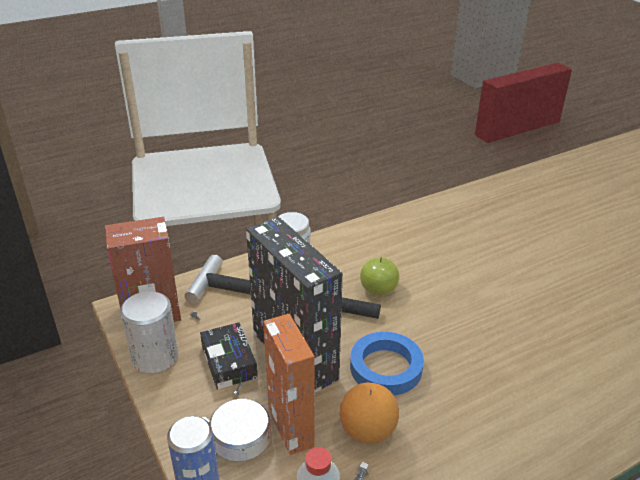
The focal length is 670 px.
1. Could you tell me how far apart the box at <296, 292> and the spot at <127, 266> really are, in centimeters?
They're about 29.8 cm apart.
2. Length of the straight line joining the spot at <374, 19> and the spot at <256, 344>, in centimeters?
approx 418.1 cm
3. Is the spot at <276, 314> more than 200 cm from where the picture was taken?
no
4. What's the camera depth reading for the spot at <374, 19>, in centimeters?
It's 484.8 cm away.
